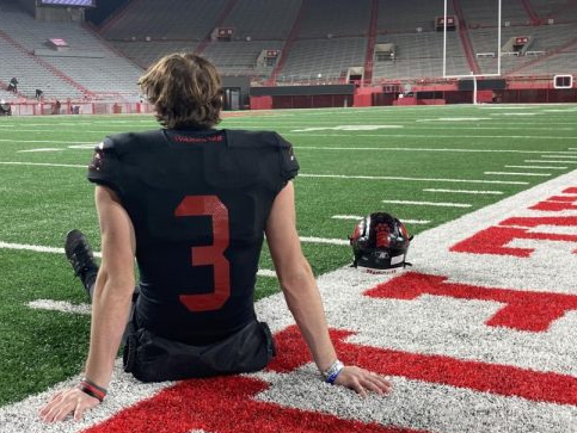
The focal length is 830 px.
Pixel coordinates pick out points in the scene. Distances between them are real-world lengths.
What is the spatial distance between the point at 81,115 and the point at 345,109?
41.4 feet

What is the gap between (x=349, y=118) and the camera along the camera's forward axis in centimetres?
2583

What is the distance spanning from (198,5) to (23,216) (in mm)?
59267

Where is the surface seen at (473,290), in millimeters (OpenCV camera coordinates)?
(855, 345, 3902)

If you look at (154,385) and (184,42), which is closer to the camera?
(154,385)

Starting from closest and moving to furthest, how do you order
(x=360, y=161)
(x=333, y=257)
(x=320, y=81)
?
(x=333, y=257) → (x=360, y=161) → (x=320, y=81)

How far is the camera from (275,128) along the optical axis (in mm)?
20417

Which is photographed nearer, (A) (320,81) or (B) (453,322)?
(B) (453,322)

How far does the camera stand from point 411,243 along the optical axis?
5.10m

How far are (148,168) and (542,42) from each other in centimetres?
5123

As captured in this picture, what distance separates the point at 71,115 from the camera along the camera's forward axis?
3806 cm

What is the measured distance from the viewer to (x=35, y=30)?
52515 millimetres

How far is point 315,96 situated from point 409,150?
3789cm

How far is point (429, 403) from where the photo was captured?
2.48 metres

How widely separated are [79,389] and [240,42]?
58.1 metres

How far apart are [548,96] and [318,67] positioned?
15.4 metres

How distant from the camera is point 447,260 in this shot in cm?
460

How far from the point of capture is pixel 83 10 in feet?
189

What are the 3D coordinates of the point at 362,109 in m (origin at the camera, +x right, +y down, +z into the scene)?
(3.46, -5.07, 39.46)

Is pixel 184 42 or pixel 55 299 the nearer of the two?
pixel 55 299

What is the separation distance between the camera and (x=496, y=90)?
4578cm

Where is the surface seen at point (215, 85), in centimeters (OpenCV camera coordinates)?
(-22, -40, 252)

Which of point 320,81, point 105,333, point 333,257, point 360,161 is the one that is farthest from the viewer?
point 320,81
